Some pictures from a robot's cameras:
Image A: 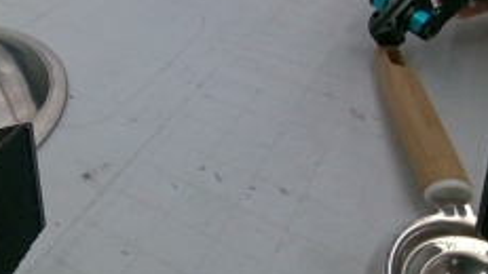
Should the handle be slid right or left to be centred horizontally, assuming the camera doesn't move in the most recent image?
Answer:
Left.
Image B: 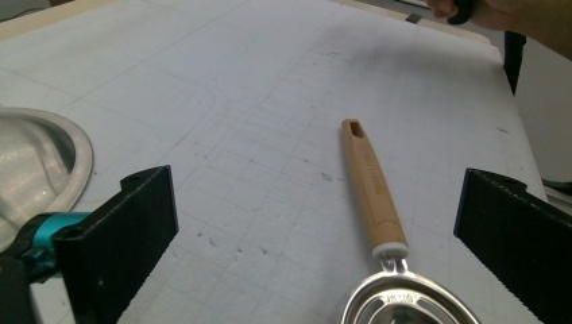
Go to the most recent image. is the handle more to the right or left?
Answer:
Right.
